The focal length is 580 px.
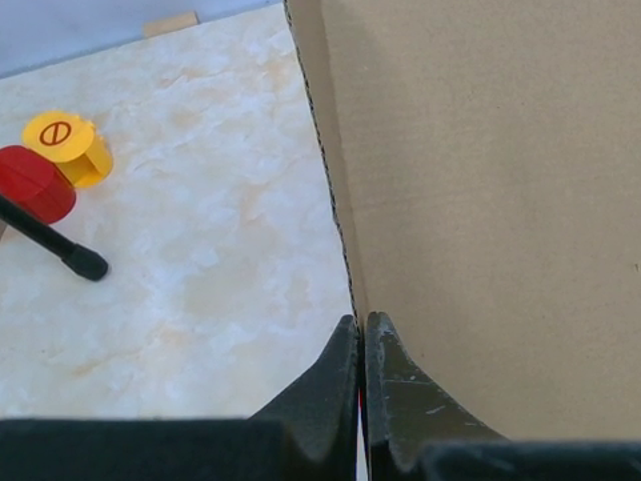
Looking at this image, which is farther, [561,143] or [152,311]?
[152,311]

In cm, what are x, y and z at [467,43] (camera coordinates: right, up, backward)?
(5.1, 6.8, -19.7)

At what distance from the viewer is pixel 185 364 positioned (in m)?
0.36

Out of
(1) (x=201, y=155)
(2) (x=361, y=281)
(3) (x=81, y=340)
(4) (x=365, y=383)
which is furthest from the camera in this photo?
(1) (x=201, y=155)

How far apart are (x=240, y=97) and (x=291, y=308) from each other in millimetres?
200

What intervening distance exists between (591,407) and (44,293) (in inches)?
13.82

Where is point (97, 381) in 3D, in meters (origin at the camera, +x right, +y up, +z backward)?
(-0.135, -0.087, -0.361)

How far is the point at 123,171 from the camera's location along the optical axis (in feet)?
1.49

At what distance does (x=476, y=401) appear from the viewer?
0.624ft

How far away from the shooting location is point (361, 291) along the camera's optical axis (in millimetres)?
184

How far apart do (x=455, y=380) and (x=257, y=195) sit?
26.0cm

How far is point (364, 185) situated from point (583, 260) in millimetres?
84

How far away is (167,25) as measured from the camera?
54.9cm

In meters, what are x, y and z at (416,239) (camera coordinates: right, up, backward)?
(0.032, 0.000, -0.191)

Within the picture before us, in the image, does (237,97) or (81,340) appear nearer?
(81,340)

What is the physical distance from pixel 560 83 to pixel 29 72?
19.44 inches

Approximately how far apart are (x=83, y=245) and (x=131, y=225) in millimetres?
41

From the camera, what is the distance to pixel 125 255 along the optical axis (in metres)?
0.41

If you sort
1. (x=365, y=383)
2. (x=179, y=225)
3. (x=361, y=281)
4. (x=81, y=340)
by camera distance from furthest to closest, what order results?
1. (x=179, y=225)
2. (x=81, y=340)
3. (x=361, y=281)
4. (x=365, y=383)

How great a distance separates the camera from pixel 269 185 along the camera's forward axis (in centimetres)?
42.3

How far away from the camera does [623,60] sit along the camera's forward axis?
20.5 centimetres

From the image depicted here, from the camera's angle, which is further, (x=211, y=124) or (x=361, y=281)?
(x=211, y=124)

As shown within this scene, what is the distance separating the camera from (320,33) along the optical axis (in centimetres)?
19.2
